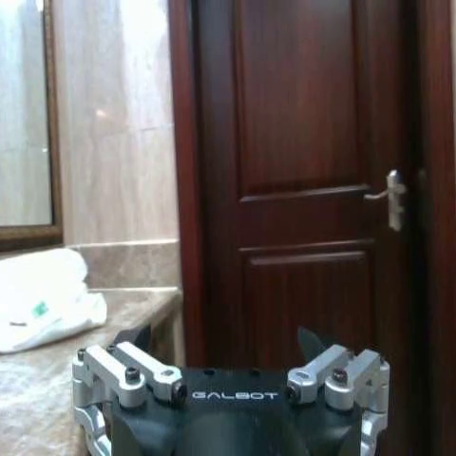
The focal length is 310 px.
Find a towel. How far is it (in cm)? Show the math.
Position in the image: (29, 302)
Opposite edges: (13, 257), (38, 346)
Span in pixels = √((38 − 13)² + (346 − 257)²) = 92 px
Real span ≈ 17.4 cm
Depth = focal length × real span / span in pixels = 310 × 17.4 / 92 = 58.6 cm
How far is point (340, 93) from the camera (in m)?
1.035
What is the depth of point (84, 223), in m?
1.109
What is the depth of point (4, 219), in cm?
113.4
